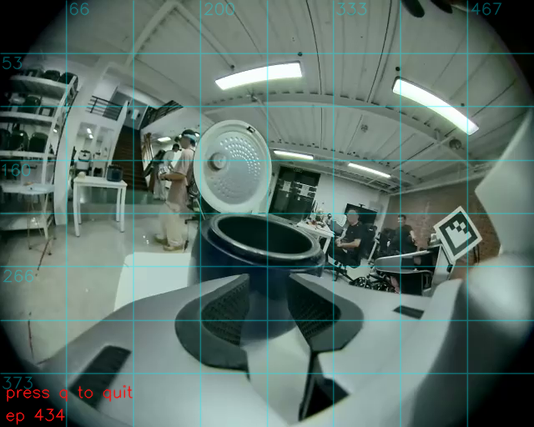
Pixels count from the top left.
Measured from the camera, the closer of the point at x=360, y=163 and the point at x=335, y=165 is the point at x=360, y=163.
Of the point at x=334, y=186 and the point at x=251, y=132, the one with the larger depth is the point at x=334, y=186.
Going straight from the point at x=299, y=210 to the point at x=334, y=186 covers 159 cm.
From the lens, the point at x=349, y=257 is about 178 cm away.
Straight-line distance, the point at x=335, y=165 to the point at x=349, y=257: 321 cm.
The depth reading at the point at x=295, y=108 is 197 cm.
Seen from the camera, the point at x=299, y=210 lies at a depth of 471 cm.
